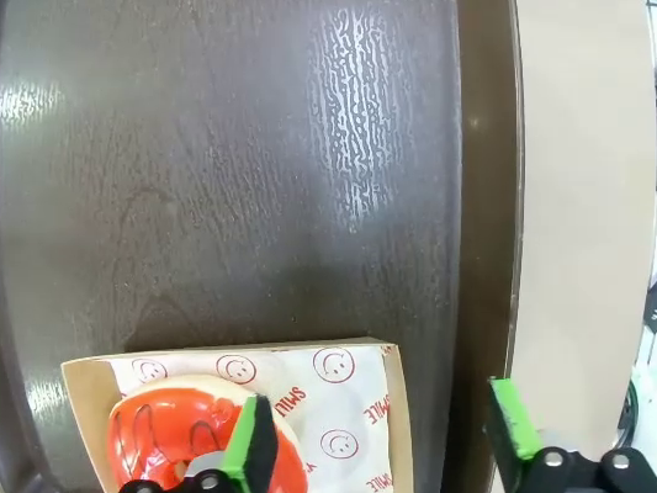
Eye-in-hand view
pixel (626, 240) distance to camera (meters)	0.400
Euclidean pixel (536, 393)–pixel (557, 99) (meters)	0.308
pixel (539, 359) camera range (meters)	0.424
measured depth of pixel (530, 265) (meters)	0.408
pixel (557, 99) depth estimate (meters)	0.380
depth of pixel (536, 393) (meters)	0.431
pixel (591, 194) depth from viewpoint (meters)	0.394
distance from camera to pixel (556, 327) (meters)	0.418
